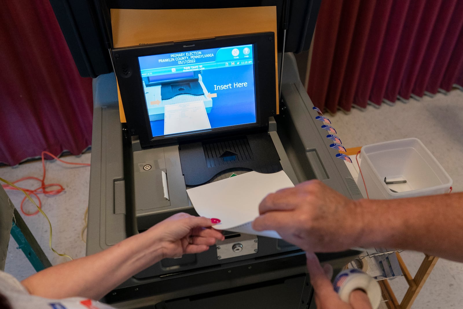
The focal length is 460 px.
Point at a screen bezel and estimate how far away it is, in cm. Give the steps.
Location: (137, 92)
Endpoints: (121, 93), (273, 72)
Span in the image = sqrt((273 - 121)^2 + (93 - 72)^2) = 153 px
True span: about 33.7 cm
Depth = focal length * true span / span in the image = 460 * 33.7 / 153 = 101.3 cm
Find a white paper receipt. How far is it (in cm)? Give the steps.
Location: (237, 199)
Endpoints: (195, 210), (293, 185)
Span in the image = sqrt((293 - 195)^2 + (210 - 185)^2) = 101 px
True span: about 21.0 cm
Depth = focal length * true span / span in the image = 460 * 21.0 / 101 = 95.6 cm
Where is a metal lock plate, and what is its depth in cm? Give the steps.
Location: (237, 246)
Endpoints: (216, 250), (257, 241)
Span in the image = sqrt((257 - 216)^2 + (250 - 241)^2) = 42 px
True span: about 8.3 cm
Depth = focal length * true span / span in the image = 460 * 8.3 / 42 = 90.9 cm
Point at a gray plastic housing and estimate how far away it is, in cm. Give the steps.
Location: (148, 205)
Endpoints: (88, 209), (349, 173)
Span in the image = sqrt((349 - 88)^2 + (209 - 173)^2) = 263 px
True span: about 57.8 cm
Depth = focal length * true span / span in the image = 460 * 57.8 / 263 = 101.1 cm
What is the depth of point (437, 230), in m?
0.830
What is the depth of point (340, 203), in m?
0.816
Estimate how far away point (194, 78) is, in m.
1.009
